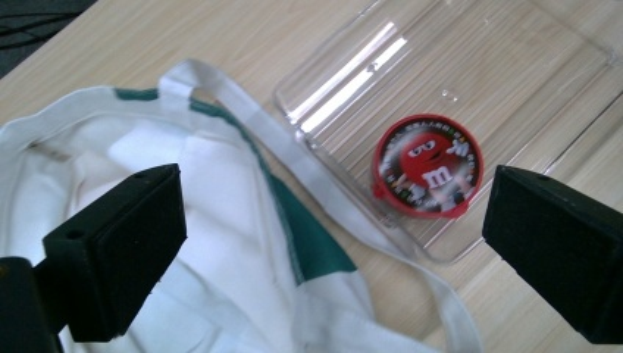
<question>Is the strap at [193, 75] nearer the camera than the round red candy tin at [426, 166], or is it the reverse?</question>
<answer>It's the round red candy tin.</answer>
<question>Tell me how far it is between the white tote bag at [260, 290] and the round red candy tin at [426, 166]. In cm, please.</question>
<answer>Around 15.6 cm.</answer>
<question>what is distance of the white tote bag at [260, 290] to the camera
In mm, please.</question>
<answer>Depth: 250 mm.</answer>
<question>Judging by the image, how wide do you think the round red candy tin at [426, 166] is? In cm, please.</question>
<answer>About 6.5 cm, judging by the image.</answer>
